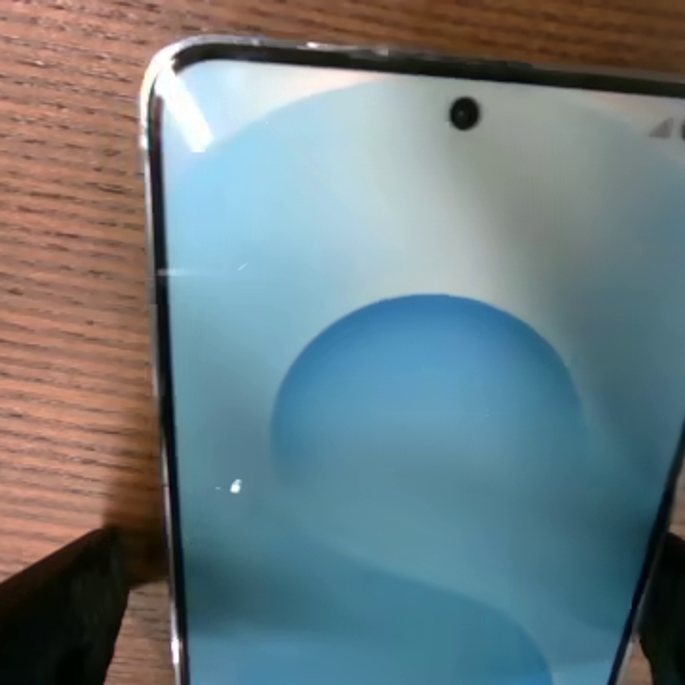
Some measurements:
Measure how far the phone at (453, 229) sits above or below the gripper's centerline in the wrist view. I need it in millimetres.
52 mm up.
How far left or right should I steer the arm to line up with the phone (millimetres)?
8 mm right.
